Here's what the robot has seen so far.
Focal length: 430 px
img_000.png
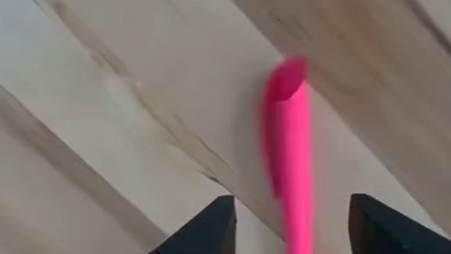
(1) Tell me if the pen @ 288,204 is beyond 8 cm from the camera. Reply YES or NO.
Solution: YES.
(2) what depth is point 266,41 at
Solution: 14.4 cm.
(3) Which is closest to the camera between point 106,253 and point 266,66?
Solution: Point 266,66.
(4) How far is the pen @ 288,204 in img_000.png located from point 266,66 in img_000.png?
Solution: 5.5 cm.
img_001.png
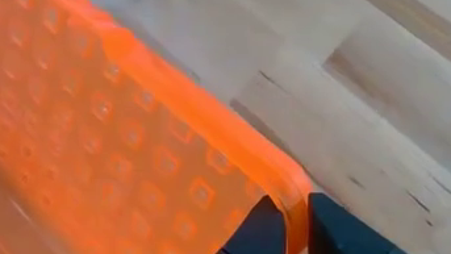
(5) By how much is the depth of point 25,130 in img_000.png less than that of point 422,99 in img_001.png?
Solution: 3.1 cm.
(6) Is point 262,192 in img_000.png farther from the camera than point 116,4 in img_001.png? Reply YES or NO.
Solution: NO.
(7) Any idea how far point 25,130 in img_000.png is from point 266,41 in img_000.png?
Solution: 9.9 cm.
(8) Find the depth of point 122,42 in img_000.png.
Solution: 15.2 cm.
